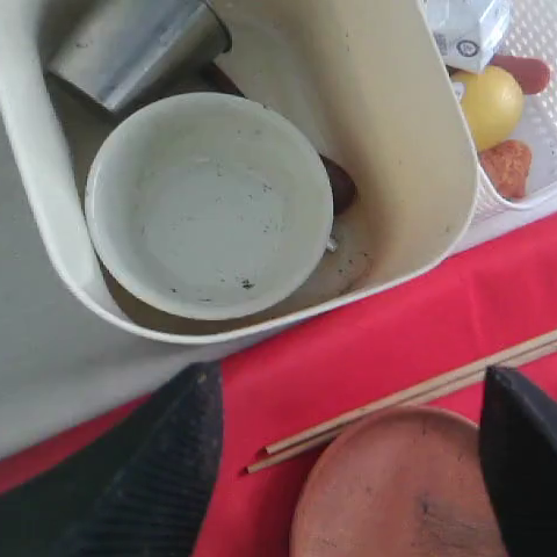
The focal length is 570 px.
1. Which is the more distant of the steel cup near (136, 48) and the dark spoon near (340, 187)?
The dark spoon.
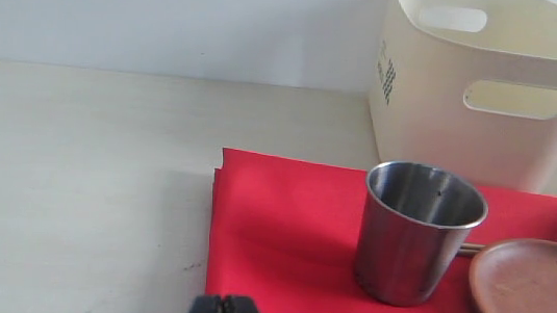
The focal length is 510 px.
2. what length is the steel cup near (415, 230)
3.9 inches.
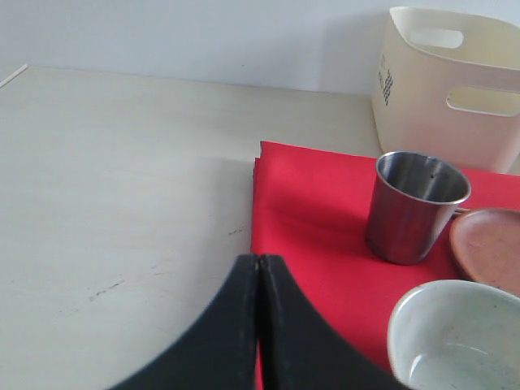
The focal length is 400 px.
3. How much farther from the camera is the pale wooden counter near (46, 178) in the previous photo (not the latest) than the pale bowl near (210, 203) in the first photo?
4.5 inches.
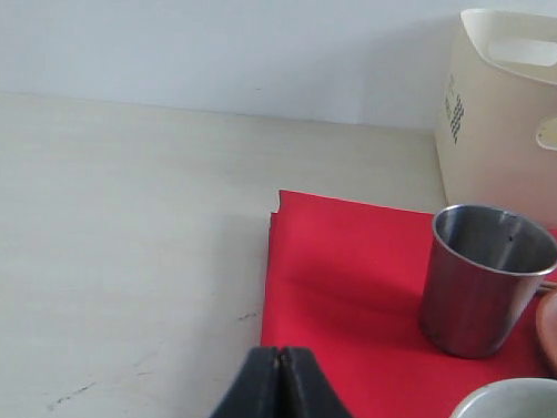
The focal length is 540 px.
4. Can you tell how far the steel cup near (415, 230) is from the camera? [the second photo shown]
12.3 inches.
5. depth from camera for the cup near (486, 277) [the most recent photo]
12.4 inches.
